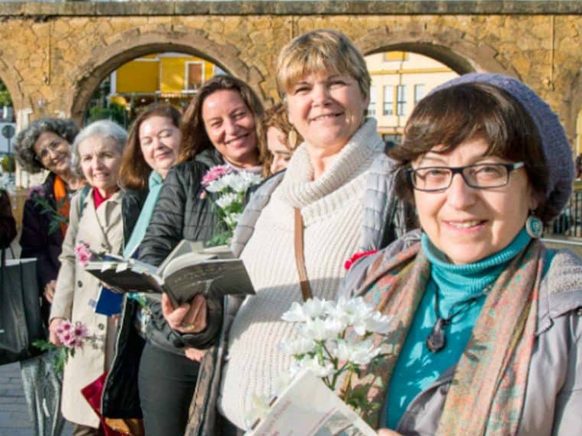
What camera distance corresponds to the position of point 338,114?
2752 mm

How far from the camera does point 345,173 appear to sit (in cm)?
272

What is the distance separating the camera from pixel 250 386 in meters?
2.60

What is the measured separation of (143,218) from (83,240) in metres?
0.68

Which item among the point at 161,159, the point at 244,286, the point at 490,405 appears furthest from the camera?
the point at 161,159

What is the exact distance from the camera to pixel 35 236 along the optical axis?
493 cm

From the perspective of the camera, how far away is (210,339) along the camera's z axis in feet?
9.12

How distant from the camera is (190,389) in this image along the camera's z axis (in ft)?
10.9

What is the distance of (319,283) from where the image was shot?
102 inches

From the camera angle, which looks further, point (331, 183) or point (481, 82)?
point (331, 183)

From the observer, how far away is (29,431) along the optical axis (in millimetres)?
5495

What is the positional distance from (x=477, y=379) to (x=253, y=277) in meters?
1.20

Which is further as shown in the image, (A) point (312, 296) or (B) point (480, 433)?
(A) point (312, 296)

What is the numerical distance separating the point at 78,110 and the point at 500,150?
21747 millimetres

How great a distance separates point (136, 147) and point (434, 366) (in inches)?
114

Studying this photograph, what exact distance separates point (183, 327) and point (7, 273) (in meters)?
2.15

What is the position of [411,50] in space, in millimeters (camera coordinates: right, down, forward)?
(3214, -4479, 23681)

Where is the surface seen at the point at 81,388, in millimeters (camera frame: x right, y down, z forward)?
(-1029, 840, 4275)

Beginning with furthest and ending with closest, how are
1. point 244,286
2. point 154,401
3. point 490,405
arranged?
1. point 154,401
2. point 244,286
3. point 490,405

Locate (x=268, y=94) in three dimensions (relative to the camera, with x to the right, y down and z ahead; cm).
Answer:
(-55, -305, 2173)

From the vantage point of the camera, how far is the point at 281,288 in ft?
8.71

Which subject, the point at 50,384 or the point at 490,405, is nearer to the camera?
the point at 490,405

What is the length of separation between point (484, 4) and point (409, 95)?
2430cm
